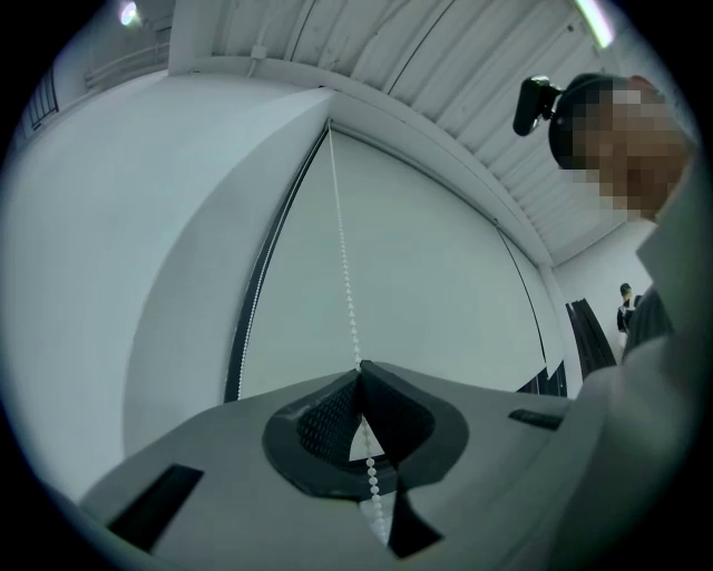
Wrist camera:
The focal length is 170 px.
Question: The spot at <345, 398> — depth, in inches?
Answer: approx. 3.2 in

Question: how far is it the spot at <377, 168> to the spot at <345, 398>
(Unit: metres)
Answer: approx. 0.882 m

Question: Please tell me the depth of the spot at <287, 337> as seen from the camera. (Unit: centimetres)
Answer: approx. 26.7 cm

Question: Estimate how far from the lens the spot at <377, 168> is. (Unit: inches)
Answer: approx. 27.9 in

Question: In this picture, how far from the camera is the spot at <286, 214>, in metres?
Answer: approx. 0.381 m

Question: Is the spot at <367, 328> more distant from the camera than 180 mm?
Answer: yes

